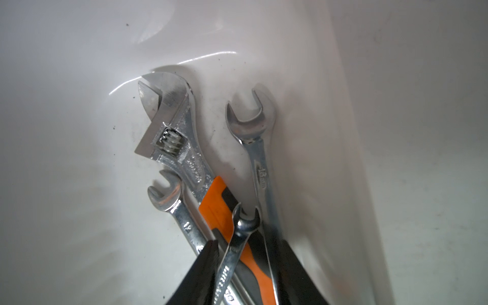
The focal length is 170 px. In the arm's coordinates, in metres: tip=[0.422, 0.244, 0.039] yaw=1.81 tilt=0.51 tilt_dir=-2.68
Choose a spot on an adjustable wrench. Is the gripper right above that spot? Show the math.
Adjustable wrench: pixel (168, 144)
Where the gripper would land: (245, 245)
Gap right in the picture ≈ -0.050 m
Gap up in the picture ≈ 0.055 m
Picture right, in the arm's axes = (cos(yaw), sin(yaw)) = (cos(1.81), sin(1.81)) = (-0.237, 0.972)
Picture up, in the arm's axes = (-sin(yaw), cos(yaw)) = (-0.972, -0.237)
Move = gap right · picture right + gap up · picture up = -0.050 · (-0.237, 0.972) + 0.055 · (-0.972, -0.237) = (-0.042, -0.062) m
New position = tip + move = (0.422, 0.244) + (-0.042, -0.062) = (0.380, 0.182) m
Distance to move = √((-0.042)² + (-0.062)²) = 0.075 m
Lined up (within 0.02 m)? 0.075 ≥ 0.02, so no
